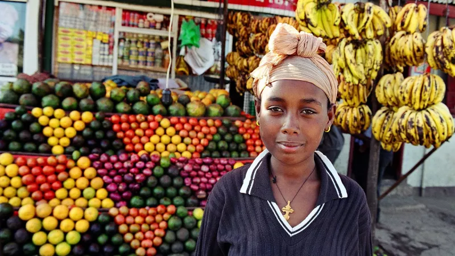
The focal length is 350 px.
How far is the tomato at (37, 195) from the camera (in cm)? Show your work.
Opposite edges: (30, 195), (43, 195)
Real size ≈ 11.2 cm
Size in the image = 43 - 30 = 13 px
Depth = focal length * real size / size in the image = 350 * 11.2 / 13 = 301.5 cm
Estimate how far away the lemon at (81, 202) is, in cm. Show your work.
Opposite edges: (74, 202), (88, 202)
Real size ≈ 12.7 cm
Size in the image = 88 - 74 = 14 px
Depth = focal length * real size / size in the image = 350 * 12.7 / 14 = 317.5 cm
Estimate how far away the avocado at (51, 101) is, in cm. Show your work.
Opposite edges: (41, 101), (60, 101)
Real size ≈ 19.5 cm
Size in the image = 60 - 41 = 19 px
Depth = focal length * real size / size in the image = 350 * 19.5 / 19 = 359.2 cm
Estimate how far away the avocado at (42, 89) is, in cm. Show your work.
Opposite edges: (31, 89), (51, 89)
Real size ≈ 21.2 cm
Size in the image = 51 - 31 = 20 px
Depth = focal length * real size / size in the image = 350 * 21.2 / 20 = 371.0 cm
